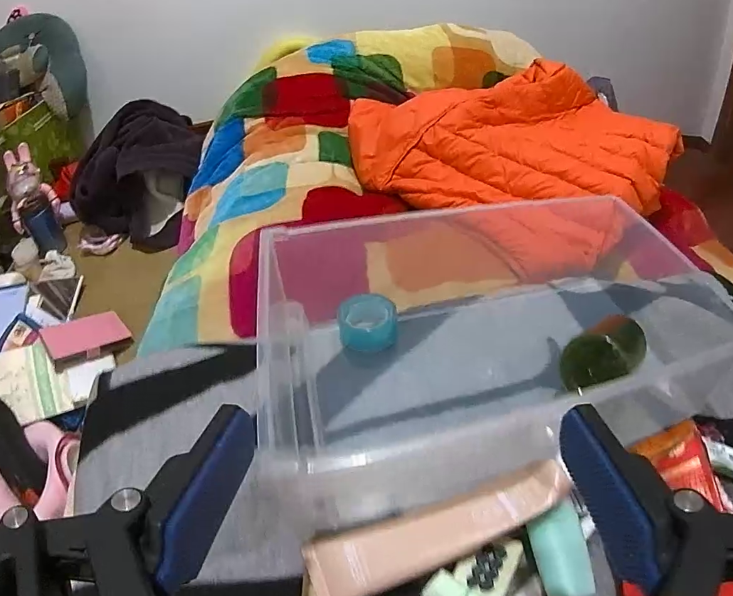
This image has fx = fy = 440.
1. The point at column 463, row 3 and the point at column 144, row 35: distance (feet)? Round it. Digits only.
4
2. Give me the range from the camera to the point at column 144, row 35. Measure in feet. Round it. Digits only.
4
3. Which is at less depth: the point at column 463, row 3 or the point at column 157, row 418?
point at column 157, row 418
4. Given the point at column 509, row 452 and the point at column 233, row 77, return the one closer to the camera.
point at column 509, row 452
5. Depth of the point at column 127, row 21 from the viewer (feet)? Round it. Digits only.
4
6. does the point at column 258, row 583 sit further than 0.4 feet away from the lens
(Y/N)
Y
